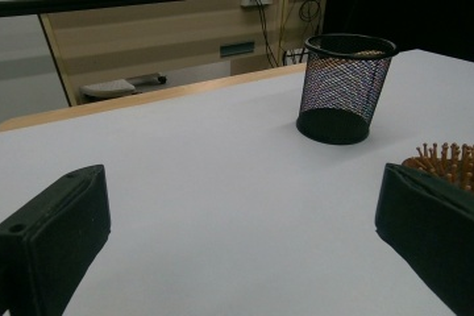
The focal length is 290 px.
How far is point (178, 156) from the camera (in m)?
0.310
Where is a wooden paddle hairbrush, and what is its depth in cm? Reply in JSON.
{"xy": [460, 166], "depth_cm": 23.1}
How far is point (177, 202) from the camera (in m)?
0.250
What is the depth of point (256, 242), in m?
0.211
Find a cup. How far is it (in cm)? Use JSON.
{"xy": [349, 57], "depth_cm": 26.0}
